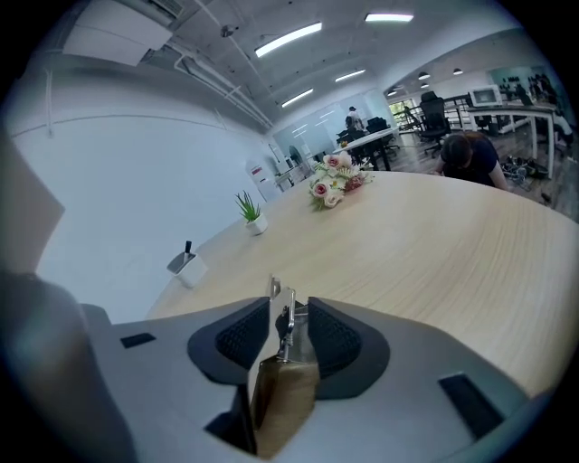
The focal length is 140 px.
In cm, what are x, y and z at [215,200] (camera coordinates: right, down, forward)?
(-78.2, -32.5, 135.3)

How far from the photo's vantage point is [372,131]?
2734 millimetres

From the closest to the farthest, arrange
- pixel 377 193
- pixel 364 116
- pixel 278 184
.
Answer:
pixel 377 193, pixel 278 184, pixel 364 116

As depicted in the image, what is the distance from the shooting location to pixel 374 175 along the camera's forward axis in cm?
32.0

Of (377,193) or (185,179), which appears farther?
(185,179)

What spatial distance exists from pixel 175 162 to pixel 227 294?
4.747 feet

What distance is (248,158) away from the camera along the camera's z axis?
8.695 ft

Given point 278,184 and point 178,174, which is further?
point 278,184

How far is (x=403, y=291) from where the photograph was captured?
0.09 metres

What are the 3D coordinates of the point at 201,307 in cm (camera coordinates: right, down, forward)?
(-17.8, 15.9, 22.9)

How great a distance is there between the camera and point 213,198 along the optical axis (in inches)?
52.20

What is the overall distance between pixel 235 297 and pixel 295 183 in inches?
117.58

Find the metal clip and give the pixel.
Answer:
(286,384)

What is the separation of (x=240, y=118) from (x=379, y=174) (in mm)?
4792

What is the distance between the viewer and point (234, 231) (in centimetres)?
62.4

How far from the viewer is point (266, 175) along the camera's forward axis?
2.42 meters

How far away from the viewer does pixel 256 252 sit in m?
0.31

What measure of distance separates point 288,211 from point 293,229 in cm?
14.9
